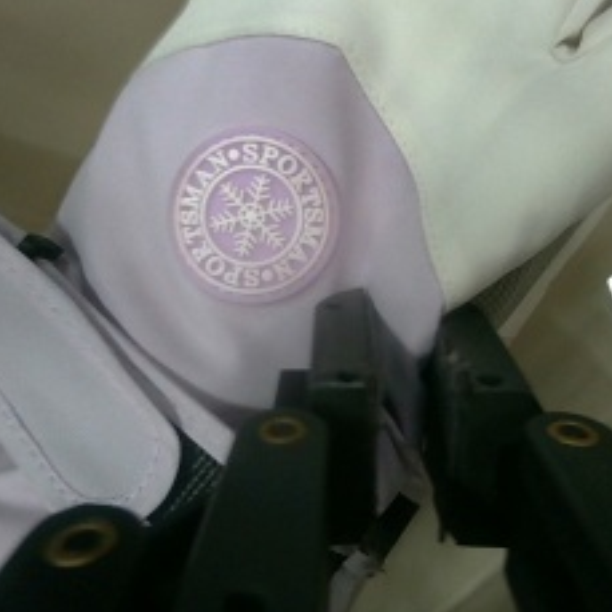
Not the length, the width: how wide is the round badge?
Answer: 0.023 m
Depth of the round badge from the viewer?
A. 0.083 m
B. 0.181 m
Answer: A.
